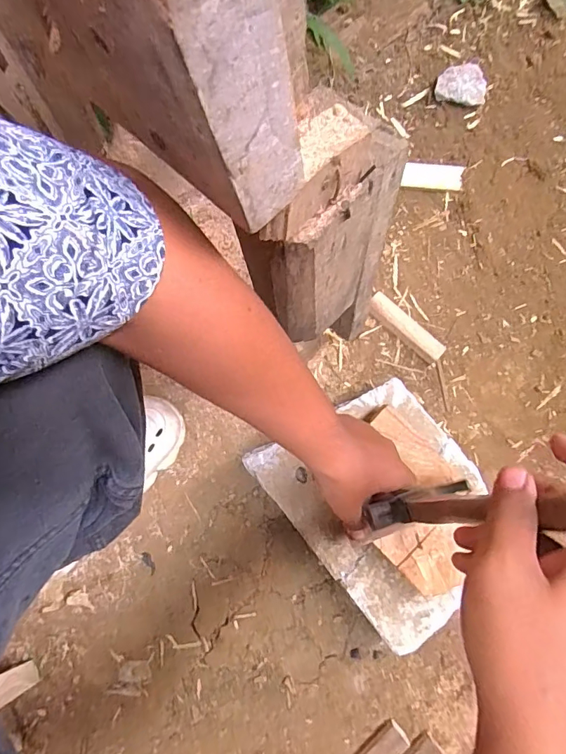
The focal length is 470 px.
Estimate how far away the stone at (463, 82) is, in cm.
72.2
